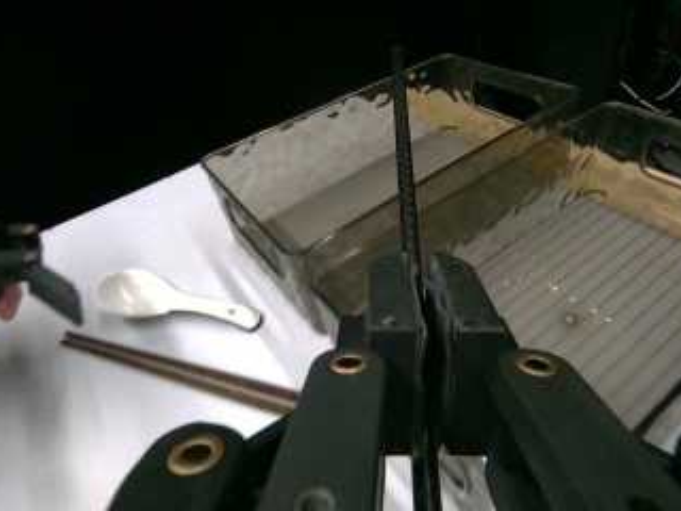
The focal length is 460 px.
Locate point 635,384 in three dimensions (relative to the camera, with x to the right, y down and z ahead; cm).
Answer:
(15.8, 6.9, 23.7)

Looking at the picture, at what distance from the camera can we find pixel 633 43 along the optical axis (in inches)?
47.85

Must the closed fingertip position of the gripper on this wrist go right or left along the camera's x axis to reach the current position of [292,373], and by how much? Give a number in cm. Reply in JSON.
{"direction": "left", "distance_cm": 4.6}

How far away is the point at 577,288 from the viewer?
0.29m

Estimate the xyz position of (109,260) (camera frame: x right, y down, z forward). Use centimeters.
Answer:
(-20.6, 0.5, 42.6)

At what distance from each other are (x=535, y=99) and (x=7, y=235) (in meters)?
0.39

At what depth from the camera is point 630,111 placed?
12.07 inches

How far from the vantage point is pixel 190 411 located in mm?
289

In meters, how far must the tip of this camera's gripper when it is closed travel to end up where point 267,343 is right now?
0.22

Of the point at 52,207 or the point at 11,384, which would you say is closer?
the point at 11,384

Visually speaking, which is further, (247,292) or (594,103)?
(594,103)

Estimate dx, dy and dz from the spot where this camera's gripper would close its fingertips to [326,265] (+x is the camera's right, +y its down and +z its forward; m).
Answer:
(-0.024, -0.001, 0.159)

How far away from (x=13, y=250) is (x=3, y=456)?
12.7cm

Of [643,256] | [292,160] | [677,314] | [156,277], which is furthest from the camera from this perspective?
[292,160]

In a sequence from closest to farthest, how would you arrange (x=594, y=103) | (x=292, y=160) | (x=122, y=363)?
1. (x=122, y=363)
2. (x=292, y=160)
3. (x=594, y=103)

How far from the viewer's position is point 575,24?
115.8cm

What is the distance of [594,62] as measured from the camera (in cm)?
117.0

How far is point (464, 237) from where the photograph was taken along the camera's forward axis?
304 mm

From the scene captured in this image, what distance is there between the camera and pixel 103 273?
41.4cm

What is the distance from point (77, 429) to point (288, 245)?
190 mm

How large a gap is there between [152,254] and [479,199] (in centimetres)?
28.9

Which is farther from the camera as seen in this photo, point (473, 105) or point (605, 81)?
point (605, 81)

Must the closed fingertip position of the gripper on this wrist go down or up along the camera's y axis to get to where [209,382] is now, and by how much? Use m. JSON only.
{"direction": "down", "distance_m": 0.074}

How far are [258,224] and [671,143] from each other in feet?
0.91

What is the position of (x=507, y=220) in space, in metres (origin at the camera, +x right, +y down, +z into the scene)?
(0.118, -0.025, 0.321)

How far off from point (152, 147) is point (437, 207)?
722 mm

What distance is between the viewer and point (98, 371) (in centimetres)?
33.1
